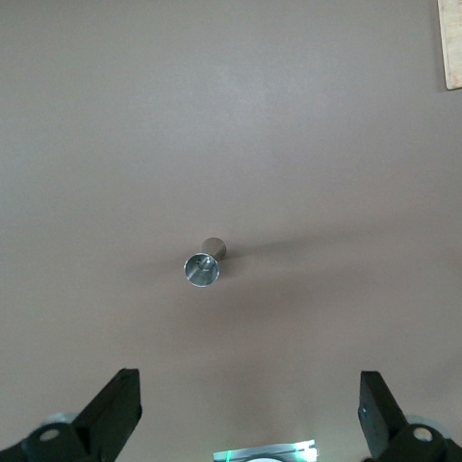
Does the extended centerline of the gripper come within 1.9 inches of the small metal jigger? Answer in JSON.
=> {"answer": false}
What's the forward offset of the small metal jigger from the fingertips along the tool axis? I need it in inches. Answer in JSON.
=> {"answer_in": 14}
